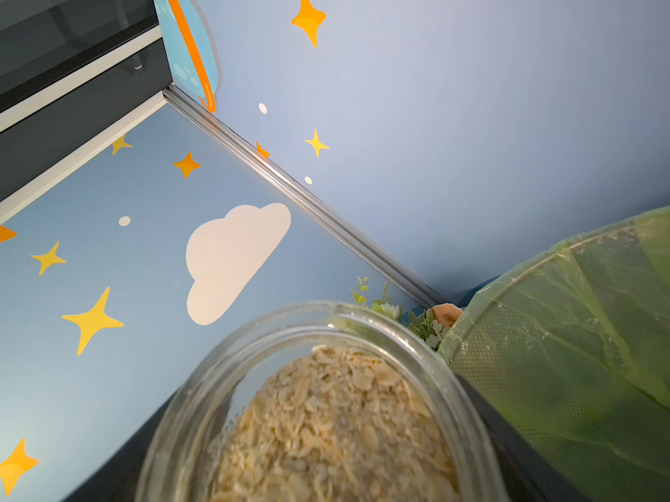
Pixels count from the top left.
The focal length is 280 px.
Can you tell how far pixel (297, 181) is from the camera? 0.674 metres
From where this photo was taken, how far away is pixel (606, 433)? 0.265 metres
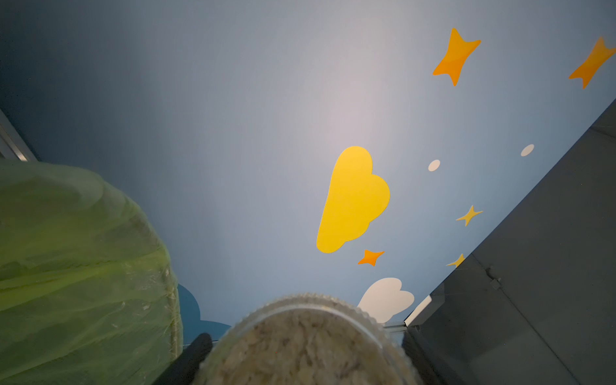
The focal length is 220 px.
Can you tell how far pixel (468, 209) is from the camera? 0.483 metres
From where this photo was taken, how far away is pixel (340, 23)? 0.257 metres
